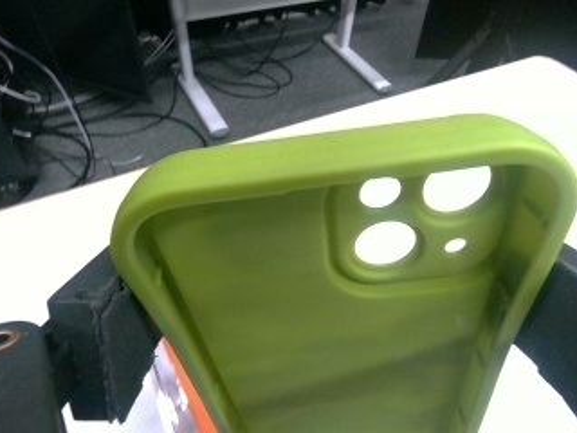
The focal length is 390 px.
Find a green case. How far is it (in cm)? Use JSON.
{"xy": [321, 298], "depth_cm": 8.3}
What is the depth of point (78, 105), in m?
1.480
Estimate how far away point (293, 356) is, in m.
0.093
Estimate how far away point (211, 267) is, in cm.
7.6
